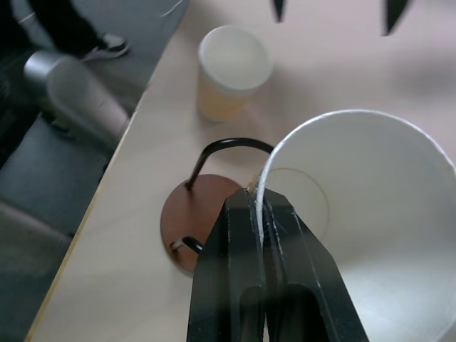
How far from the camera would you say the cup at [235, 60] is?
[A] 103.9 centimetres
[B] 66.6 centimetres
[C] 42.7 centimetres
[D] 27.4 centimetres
[D] 27.4 centimetres
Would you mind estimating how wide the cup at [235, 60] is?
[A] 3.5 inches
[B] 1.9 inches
[A] 3.5 inches
